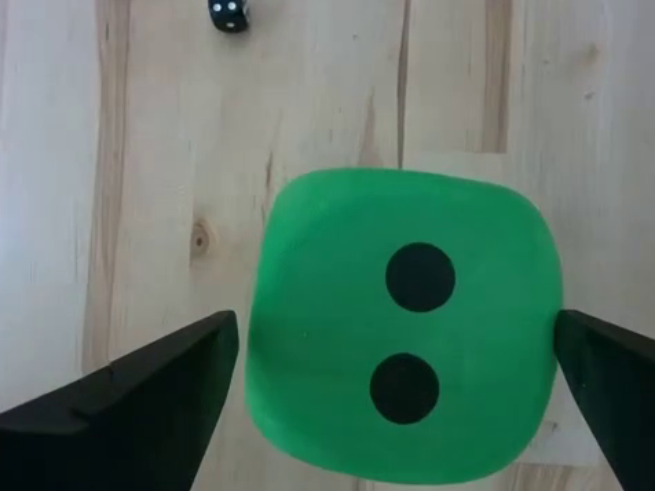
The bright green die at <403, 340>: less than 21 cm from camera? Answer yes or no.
Yes.
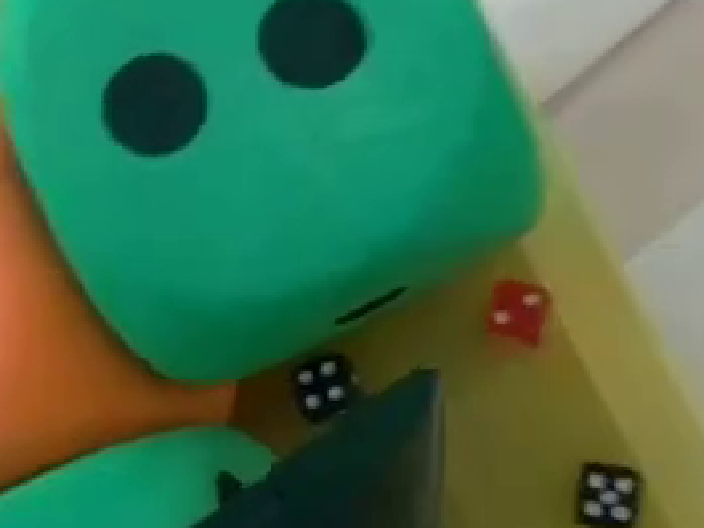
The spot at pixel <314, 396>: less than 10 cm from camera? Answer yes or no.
No.
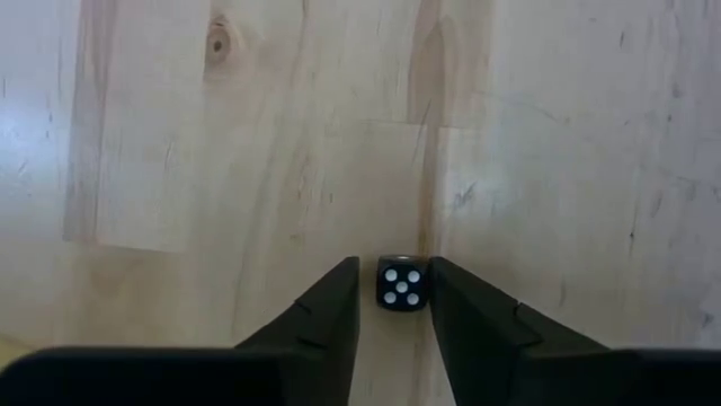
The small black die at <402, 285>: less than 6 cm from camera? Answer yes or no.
No.
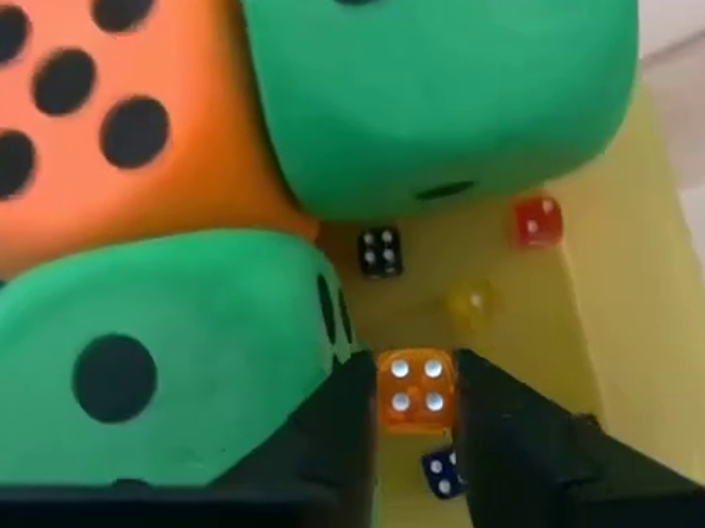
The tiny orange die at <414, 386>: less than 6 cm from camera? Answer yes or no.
No.
